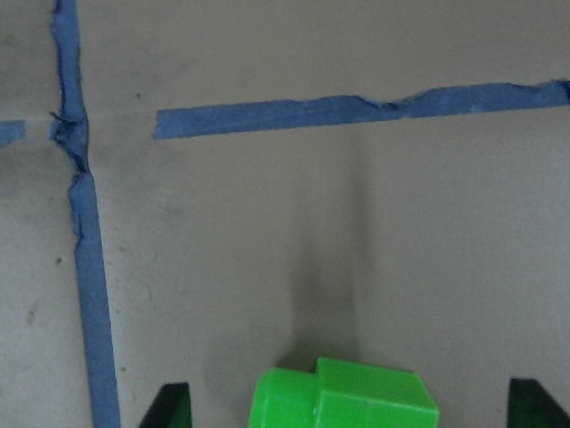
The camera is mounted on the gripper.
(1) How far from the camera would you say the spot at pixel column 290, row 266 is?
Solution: around 7.5 in
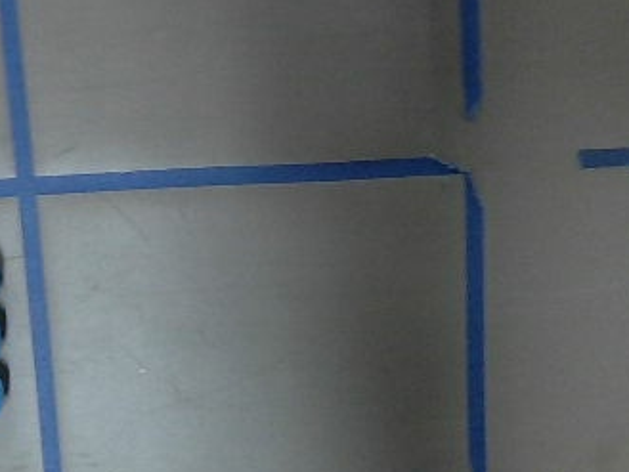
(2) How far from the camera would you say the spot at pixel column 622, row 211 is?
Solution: around 19.8 in
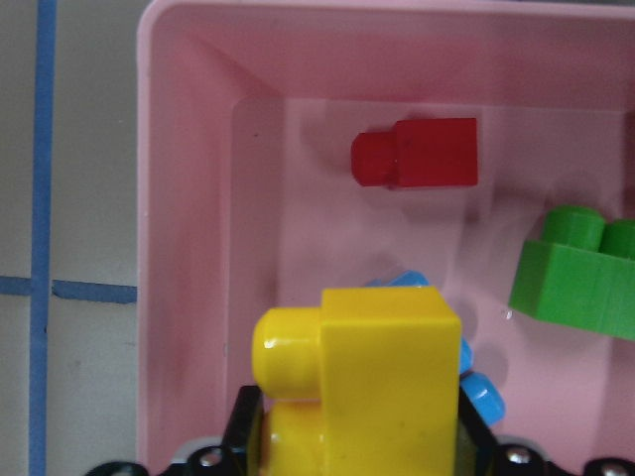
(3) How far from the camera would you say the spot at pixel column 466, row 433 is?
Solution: around 4.8 in
